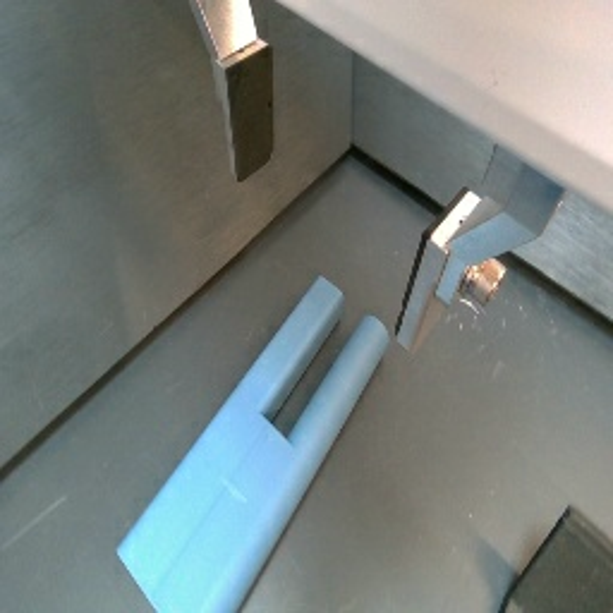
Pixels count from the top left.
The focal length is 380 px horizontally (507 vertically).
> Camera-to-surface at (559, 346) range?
232 millimetres.
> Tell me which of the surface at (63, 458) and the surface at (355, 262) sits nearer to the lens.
The surface at (63, 458).
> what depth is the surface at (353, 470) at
196 millimetres.
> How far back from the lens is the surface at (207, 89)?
242 millimetres.
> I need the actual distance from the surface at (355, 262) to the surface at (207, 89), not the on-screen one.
131 millimetres.
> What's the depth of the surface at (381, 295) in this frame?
250 millimetres.
